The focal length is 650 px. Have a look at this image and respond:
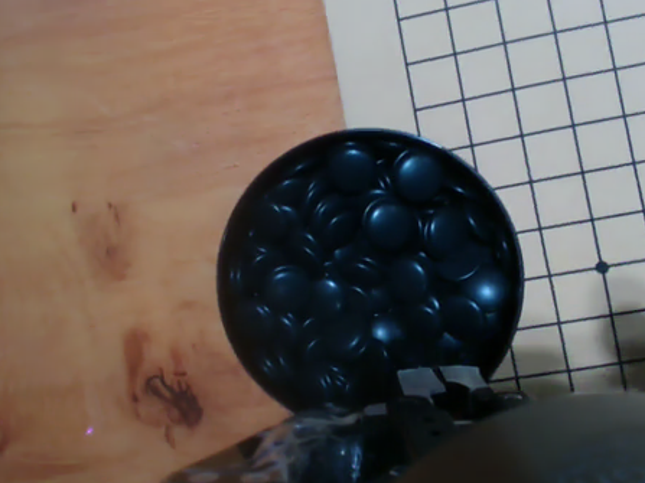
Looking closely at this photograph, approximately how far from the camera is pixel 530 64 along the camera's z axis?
1.026 ft

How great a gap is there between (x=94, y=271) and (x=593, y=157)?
9.99 inches

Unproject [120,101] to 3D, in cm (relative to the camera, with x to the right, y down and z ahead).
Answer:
(-10.4, -7.2, 33.8)

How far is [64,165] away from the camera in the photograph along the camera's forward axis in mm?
341

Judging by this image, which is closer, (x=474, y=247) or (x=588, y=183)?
(x=474, y=247)

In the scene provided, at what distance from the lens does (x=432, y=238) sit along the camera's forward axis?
27.6 cm

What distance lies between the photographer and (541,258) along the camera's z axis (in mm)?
310

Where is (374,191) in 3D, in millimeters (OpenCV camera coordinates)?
(22, -22, 280)

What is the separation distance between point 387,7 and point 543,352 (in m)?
0.18

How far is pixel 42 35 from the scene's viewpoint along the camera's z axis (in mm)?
344

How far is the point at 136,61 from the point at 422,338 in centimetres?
20.1

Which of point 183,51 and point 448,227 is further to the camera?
point 183,51

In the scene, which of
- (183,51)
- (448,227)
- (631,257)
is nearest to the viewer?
(448,227)

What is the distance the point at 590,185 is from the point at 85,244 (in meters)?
0.25

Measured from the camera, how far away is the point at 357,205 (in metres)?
0.28

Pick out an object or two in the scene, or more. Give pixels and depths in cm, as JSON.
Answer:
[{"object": "round black bowl", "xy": [250, 222], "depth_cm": 28.7}]

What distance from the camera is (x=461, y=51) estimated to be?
1.039ft

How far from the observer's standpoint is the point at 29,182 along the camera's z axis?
34.4 centimetres
